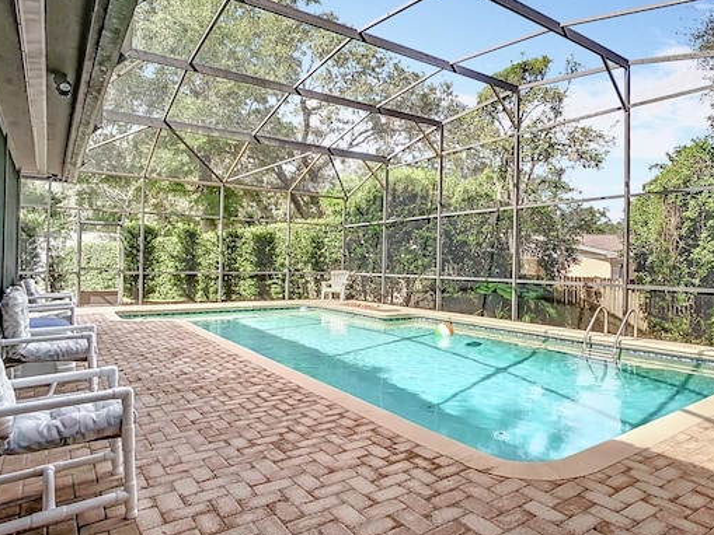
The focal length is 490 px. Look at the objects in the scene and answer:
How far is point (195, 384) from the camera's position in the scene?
4818mm

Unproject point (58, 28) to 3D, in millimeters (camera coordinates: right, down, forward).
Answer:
(-1649, -1328, 2774)

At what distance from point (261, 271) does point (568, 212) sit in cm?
781

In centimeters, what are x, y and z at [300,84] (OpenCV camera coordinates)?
(-94, -311, 828)

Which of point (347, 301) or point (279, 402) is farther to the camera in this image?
point (347, 301)

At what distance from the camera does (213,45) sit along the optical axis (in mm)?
7369

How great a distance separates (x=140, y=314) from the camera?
34.0 feet

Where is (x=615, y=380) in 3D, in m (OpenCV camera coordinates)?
(3.25, 1.42, 6.04)

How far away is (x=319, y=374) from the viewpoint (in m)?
6.54

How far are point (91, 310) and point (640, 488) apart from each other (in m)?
10.5

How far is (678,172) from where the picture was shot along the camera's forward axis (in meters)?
7.04

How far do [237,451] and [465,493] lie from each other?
1.44 meters

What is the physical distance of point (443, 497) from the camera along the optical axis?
8.20 ft

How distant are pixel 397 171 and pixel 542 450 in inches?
352

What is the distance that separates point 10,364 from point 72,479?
153 cm

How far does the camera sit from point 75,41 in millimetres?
2950

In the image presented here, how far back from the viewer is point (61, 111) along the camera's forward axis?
458cm

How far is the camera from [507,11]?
20.8ft

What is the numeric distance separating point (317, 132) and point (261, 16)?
14.9ft

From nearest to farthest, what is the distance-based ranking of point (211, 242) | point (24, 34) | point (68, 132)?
point (24, 34), point (68, 132), point (211, 242)

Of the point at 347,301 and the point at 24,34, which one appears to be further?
the point at 347,301

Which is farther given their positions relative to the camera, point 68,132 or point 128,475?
point 68,132

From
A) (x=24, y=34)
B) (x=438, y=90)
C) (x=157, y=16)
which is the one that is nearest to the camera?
(x=24, y=34)
